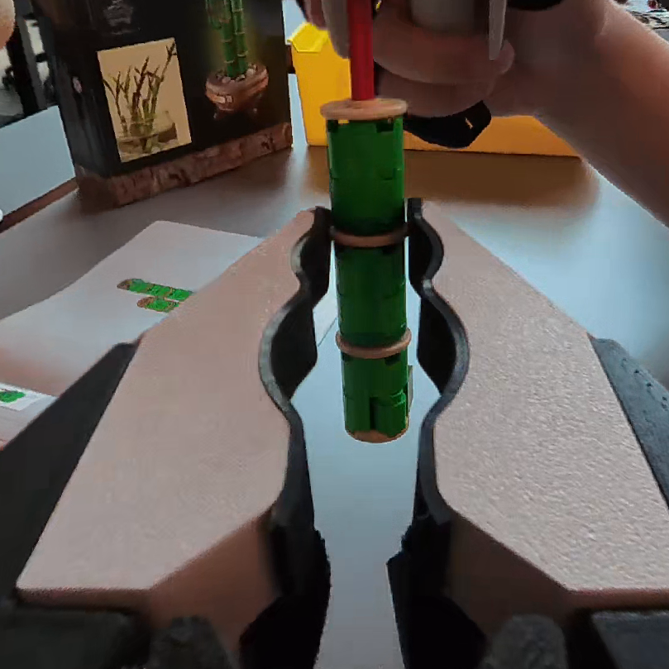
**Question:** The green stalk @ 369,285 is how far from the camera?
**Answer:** around 142mm

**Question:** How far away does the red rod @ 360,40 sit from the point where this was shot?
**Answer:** around 123mm

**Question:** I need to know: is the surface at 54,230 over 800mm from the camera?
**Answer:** no

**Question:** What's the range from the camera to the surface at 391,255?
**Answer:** around 140mm

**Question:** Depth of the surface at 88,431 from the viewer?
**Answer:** around 85mm

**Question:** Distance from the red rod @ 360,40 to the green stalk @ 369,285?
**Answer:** around 50mm

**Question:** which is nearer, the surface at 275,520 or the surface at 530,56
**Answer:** the surface at 275,520

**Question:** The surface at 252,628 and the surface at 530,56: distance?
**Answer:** around 250mm

